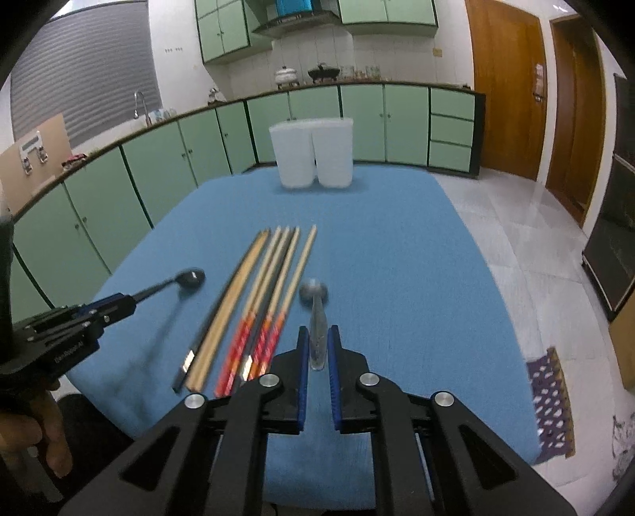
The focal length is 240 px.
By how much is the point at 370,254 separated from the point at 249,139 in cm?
236.9

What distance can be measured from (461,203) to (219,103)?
6.857 feet

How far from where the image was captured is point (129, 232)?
1193 mm

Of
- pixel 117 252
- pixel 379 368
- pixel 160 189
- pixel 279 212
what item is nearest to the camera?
pixel 379 368

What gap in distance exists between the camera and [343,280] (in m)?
0.256

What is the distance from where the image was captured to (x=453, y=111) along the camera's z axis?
1.387 metres

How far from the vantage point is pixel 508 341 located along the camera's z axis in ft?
0.558

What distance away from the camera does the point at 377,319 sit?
0.214 m

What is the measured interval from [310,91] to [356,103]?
417 millimetres

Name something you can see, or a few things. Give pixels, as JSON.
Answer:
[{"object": "metal spoon", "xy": [316, 313]}]

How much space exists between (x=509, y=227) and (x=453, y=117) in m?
0.994

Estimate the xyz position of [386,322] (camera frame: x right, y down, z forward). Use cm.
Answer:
(6.2, 4.7, 21.0)

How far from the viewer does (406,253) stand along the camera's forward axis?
27.8 cm

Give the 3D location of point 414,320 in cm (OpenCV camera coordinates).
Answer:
(8.8, 4.6, 20.7)

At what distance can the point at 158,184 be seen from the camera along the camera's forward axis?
51.89 inches

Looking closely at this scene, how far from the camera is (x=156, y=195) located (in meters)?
1.326

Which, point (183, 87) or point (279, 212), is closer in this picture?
point (279, 212)

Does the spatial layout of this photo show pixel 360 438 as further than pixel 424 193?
No
